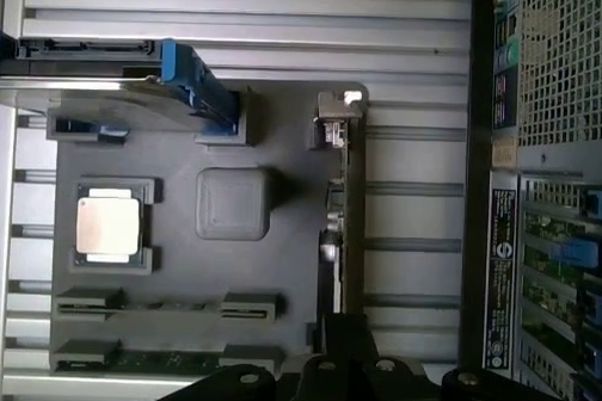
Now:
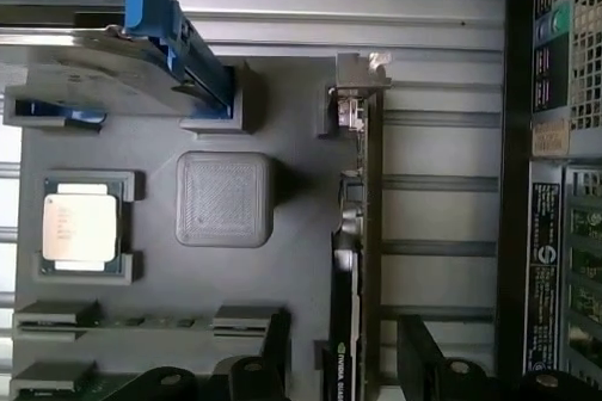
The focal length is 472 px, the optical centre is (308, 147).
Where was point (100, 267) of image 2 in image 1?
[125, 260]
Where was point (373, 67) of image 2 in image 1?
[347, 102]
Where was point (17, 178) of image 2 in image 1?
[53, 183]
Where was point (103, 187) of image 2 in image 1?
[127, 192]
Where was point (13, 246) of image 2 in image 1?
[50, 241]
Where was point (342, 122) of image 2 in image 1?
[328, 139]
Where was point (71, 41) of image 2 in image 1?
[118, 86]
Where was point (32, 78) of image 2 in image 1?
[79, 106]
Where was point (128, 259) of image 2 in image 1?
[149, 253]
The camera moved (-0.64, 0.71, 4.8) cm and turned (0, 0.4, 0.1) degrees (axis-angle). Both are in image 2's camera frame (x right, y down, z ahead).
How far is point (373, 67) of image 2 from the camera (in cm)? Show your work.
Match in image 1: (347, 102)
Lens distortion: small
Without the rotation = (347, 102) rotated by (0, -0.4, -0.1) degrees = (344, 102)
Shift in y = 102 - 67 = 35 px
Pixels from centre = 102 - 147 = -45 px
Depth = (focal length · move down - pixels from centre · move ahead) / shift = (472 · 0.71 - (-45) · 4.8) / 35 = (335.12 - (-216)) / 35 = 551.12 / 35 = 15.7 cm
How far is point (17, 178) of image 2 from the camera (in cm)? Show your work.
Match in image 1: (53, 183)
Lens distortion: small
Without the rotation = (53, 183) rotated by (0, -0.4, -0.1) degrees = (49, 184)
Shift in x = 49 - 17 = 32 px
Pixels from centre = 49 - 308 = -259 px
Depth = (focal length · move right - pixels from centre · move ahead) / shift = (472 · (-0.64) - (-259) · 4.8) / 32 = (-302.08 - (-1243.2)) / 32 = 941.12 / 32 = 29.4 cm
